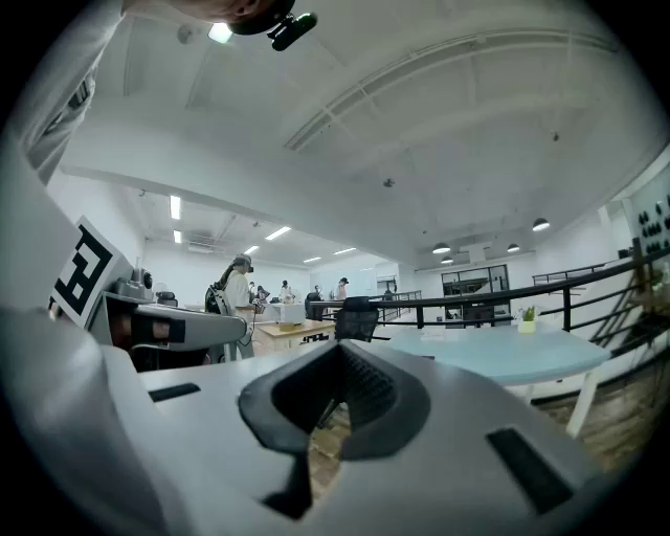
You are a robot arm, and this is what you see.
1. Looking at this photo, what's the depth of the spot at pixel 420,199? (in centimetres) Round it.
372
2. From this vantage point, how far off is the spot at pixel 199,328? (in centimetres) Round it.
10
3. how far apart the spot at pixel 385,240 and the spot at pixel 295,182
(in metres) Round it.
3.10
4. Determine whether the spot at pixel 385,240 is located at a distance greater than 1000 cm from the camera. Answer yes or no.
No
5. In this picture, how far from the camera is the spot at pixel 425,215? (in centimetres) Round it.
438
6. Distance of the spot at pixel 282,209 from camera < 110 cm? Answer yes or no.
No
